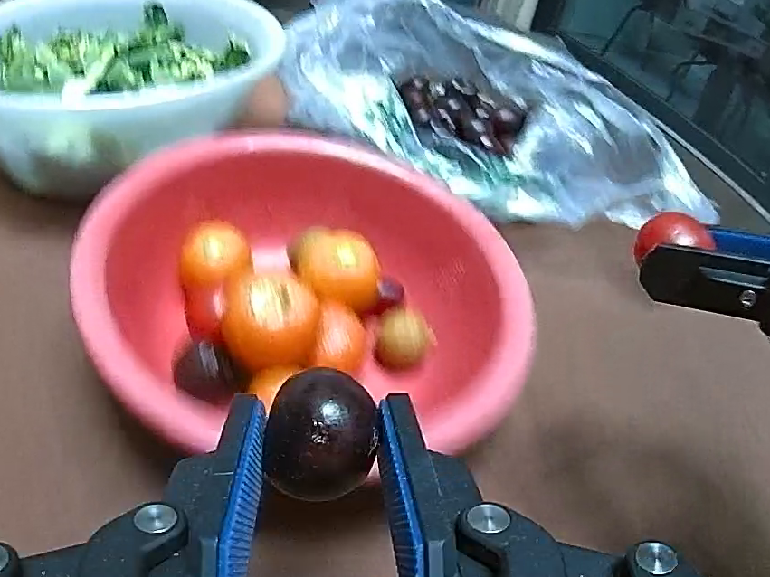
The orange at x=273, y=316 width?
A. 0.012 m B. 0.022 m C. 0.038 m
C

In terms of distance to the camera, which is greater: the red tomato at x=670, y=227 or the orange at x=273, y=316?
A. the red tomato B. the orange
B

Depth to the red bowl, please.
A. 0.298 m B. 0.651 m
A

